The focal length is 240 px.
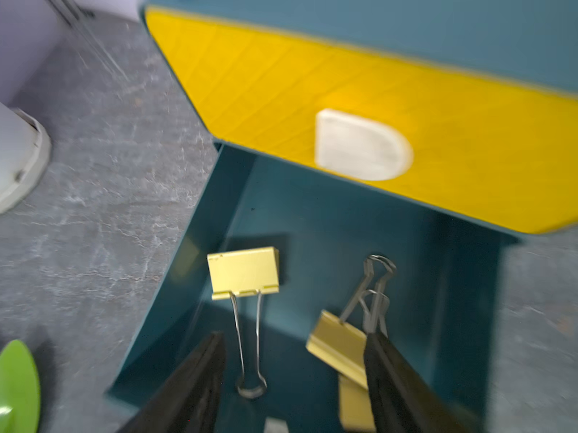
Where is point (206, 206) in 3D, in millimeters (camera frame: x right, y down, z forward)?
(-58, -7, 171)

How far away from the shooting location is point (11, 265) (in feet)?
0.990

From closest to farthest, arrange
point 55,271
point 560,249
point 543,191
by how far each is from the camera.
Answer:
1. point 543,191
2. point 560,249
3. point 55,271

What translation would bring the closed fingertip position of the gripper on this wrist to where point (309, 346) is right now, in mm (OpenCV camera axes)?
(12, 35, 73)

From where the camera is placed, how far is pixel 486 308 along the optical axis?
13.6 cm

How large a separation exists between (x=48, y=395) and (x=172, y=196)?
22.1cm

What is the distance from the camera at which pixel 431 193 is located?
11.8 cm

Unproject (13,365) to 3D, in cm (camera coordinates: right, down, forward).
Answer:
(-27.3, 13.8, 24.9)

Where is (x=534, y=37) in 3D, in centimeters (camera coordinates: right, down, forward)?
(6.9, -4.7, 6.6)

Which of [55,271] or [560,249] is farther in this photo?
[55,271]

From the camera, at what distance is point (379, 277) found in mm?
191

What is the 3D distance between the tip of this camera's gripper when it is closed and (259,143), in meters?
0.097

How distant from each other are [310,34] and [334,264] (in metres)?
0.154

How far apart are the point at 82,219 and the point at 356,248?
341 mm

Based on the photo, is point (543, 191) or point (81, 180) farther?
point (81, 180)

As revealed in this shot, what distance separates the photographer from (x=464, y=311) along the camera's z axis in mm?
155

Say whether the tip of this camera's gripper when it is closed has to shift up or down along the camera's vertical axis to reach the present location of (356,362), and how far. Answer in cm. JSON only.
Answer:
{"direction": "down", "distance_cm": 4.2}

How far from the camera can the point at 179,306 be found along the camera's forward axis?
17.5 centimetres

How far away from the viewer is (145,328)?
14.7 centimetres

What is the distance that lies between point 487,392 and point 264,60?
0.178 m

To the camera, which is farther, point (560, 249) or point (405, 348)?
point (560, 249)

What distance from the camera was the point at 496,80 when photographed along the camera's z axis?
2.54 inches

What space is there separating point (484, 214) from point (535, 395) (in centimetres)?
22.5

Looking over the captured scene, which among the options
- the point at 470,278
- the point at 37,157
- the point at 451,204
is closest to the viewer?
the point at 451,204

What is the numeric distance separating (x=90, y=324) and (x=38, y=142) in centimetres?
25.5

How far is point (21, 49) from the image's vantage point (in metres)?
0.411

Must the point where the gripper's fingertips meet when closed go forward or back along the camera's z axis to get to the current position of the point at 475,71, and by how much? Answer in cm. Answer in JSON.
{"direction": "back", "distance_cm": 3.1}
